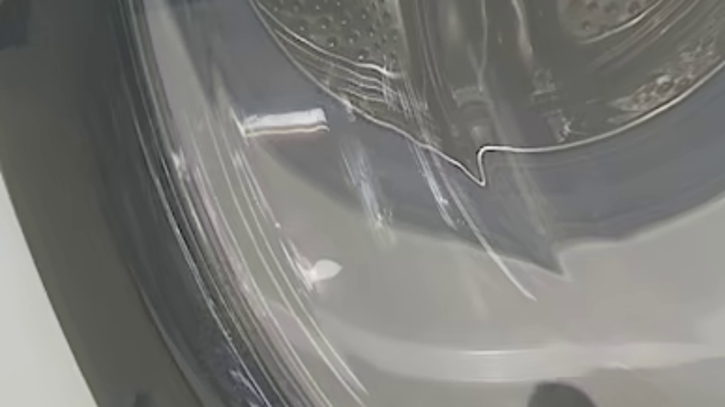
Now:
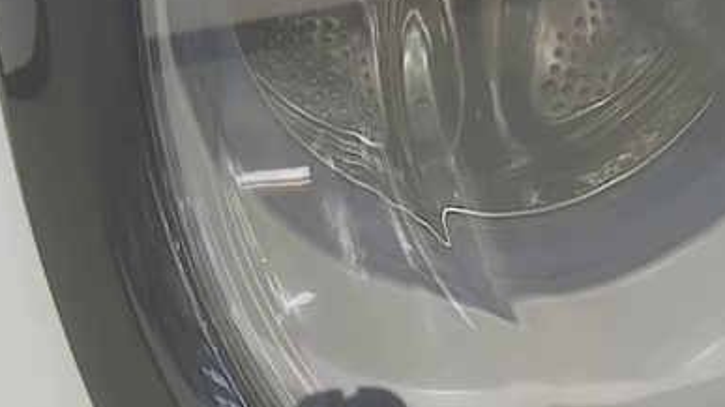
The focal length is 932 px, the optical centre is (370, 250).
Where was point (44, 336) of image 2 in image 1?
[33, 304]
